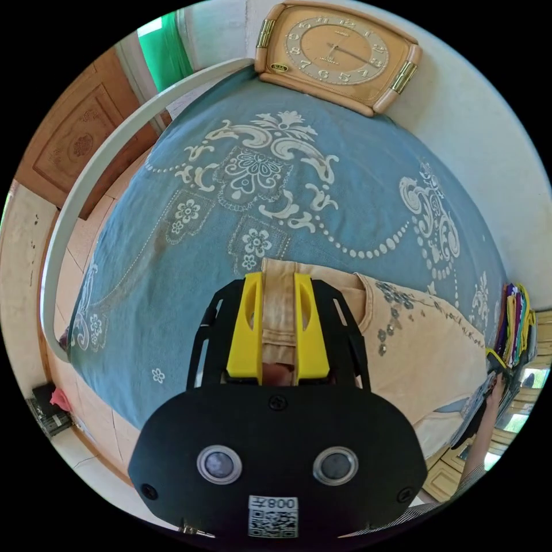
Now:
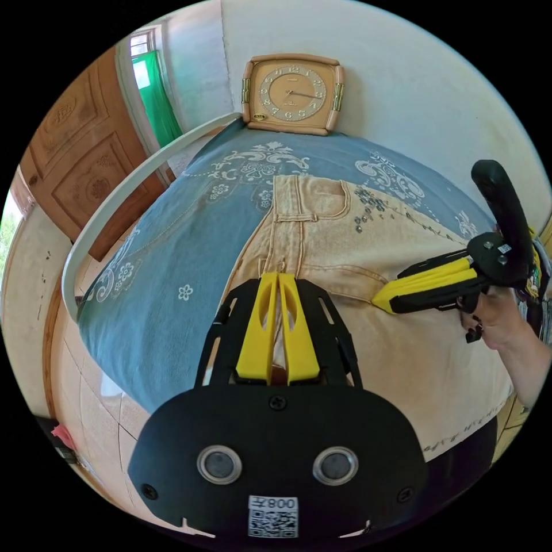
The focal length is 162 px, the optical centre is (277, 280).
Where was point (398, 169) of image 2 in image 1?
[445, 204]
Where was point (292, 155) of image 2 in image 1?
[314, 146]
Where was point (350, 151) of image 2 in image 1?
[397, 156]
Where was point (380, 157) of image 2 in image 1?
[431, 177]
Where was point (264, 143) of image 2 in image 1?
[275, 111]
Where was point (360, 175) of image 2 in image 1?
[402, 209]
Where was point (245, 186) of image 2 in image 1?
[225, 213]
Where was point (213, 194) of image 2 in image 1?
[176, 221]
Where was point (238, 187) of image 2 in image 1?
[214, 212]
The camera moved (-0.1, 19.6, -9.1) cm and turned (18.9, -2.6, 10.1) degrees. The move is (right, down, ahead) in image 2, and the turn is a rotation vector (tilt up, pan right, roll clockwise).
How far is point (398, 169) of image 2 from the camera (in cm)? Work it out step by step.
In image 1: (445, 204)
Lens distortion: too large to triangulate
Depth ≈ 38.7 cm
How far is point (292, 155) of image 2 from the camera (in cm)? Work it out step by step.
In image 1: (314, 146)
Lens distortion: too large to triangulate
Depth ≈ 38.3 cm
